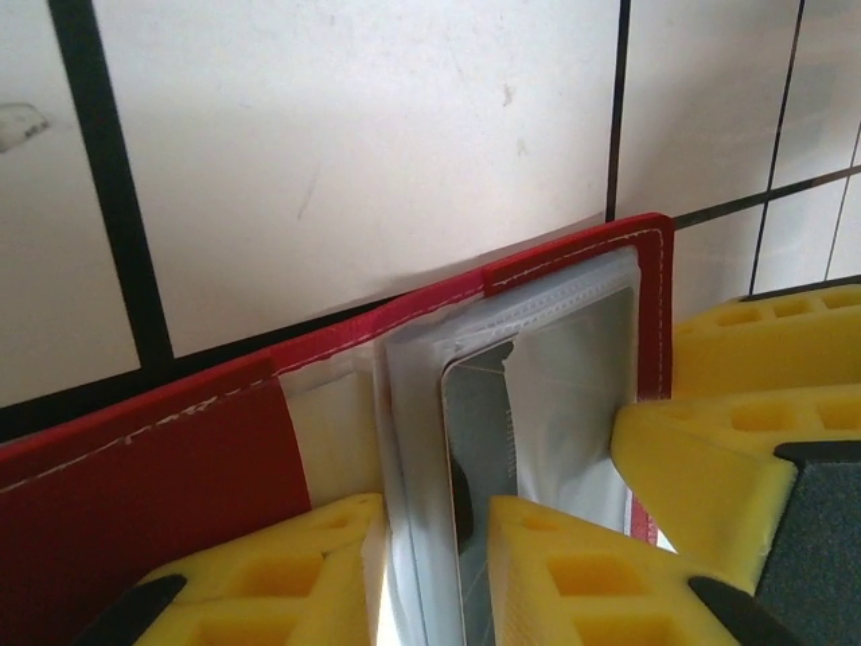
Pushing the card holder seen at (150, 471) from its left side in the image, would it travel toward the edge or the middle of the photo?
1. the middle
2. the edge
1.

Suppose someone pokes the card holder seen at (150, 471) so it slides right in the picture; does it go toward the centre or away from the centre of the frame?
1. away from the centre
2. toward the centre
2.

